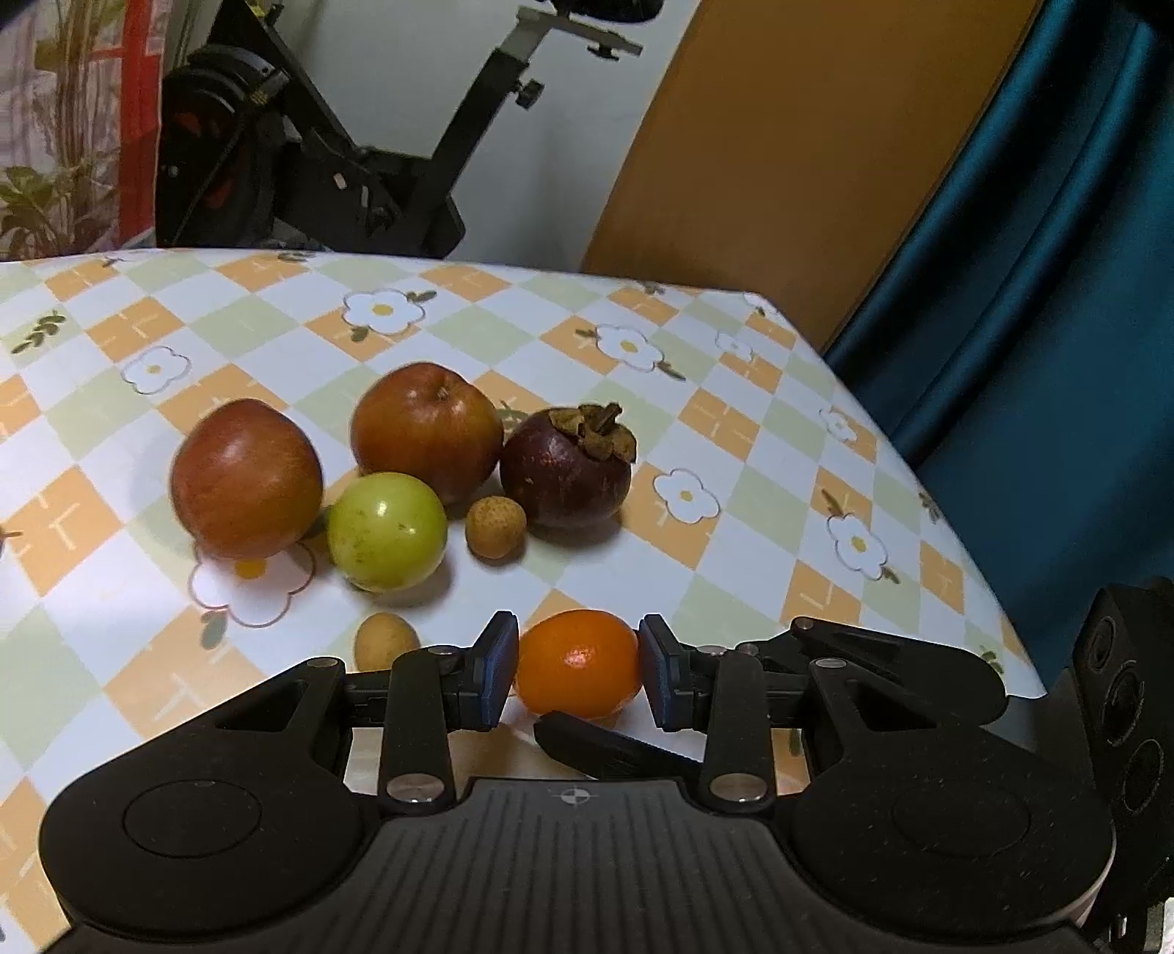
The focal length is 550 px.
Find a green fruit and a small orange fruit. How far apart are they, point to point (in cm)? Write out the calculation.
Green fruit: at (387, 530), depth ≈ 18.7 cm
Small orange fruit: at (578, 663), depth ≈ 14.3 cm
Difference across the image ≈ 7.5 cm
Depth difference = 18.7 − 14.3 = 4.4 cm
Total distance = √(difference across the image² + depth difference²) = √(7.5² + 4.4²) = 8.7 cm
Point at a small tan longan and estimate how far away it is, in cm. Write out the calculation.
Position in the image: (496, 529)
Edges: (464, 530), (527, 530)
Span in pixels = 527 − 464 = 63 px
Real span ≈ 2.6 cm
Distance from the camera = focal length × real span / span in pixels = 550 × 2.6 / 63 = 22.7 cm
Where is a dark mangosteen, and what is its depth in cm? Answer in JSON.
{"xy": [566, 468], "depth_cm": 22.7}
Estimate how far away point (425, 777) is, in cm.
6.4
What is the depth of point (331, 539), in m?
0.192
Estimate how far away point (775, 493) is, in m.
0.341
